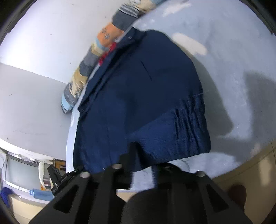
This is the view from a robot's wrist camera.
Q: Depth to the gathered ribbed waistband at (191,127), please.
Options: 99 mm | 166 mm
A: 99 mm
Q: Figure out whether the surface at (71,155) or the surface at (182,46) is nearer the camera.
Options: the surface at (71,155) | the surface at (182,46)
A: the surface at (182,46)
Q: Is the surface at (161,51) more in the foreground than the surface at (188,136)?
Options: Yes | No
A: No
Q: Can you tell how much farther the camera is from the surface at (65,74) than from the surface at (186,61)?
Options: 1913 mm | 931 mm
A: 931 mm
